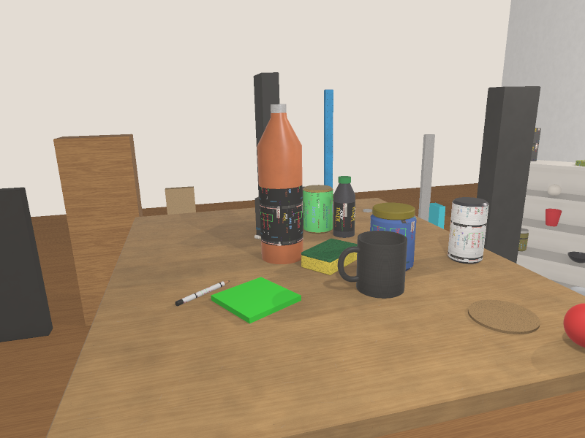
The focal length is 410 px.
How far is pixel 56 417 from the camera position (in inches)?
17.10

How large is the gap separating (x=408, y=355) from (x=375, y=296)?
0.536 ft

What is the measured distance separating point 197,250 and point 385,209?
1.390ft

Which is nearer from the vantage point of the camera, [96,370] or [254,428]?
[254,428]

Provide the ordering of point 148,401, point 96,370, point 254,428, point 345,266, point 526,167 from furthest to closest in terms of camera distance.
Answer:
point 526,167 > point 345,266 > point 96,370 > point 148,401 > point 254,428

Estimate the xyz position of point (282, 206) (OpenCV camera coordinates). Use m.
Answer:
(-0.019, -0.023, 0.800)

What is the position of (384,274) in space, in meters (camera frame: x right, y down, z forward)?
(0.148, 0.089, 0.669)

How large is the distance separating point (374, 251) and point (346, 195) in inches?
12.43

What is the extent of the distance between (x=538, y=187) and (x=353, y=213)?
1.878 meters

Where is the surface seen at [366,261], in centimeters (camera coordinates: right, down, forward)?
(12.1, 7.0, 67.7)

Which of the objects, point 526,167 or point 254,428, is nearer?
point 254,428

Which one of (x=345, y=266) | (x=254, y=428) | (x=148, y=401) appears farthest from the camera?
(x=345, y=266)

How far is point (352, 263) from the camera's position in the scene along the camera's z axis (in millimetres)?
831

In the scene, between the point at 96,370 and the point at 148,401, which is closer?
the point at 148,401

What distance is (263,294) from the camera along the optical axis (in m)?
0.682

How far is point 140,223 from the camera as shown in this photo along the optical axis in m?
1.145

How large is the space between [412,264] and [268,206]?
0.297 meters

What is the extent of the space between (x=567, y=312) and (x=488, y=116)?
1702 mm

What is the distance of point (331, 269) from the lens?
0.771 meters

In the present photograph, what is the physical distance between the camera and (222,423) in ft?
1.384

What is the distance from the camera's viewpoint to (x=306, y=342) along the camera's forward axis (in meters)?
0.561

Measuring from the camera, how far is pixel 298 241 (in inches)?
32.95

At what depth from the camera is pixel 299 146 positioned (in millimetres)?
791
